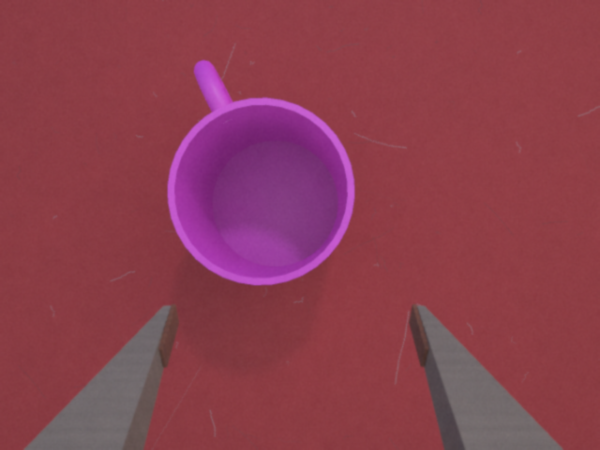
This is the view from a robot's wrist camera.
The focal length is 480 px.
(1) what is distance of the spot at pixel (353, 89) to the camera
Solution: Approximately 303 mm.
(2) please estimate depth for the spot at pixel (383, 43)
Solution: Its depth is about 303 mm.
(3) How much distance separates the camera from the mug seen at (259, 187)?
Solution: It's roughly 299 mm from the lens.
